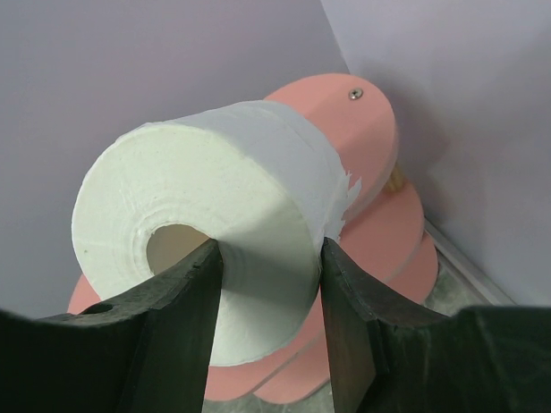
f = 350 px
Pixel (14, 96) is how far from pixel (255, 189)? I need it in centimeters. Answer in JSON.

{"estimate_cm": 35.1}

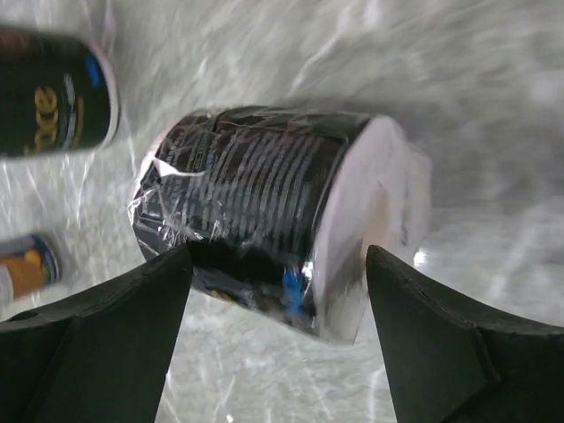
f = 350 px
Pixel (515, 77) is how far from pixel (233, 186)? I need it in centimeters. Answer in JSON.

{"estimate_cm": 13.5}

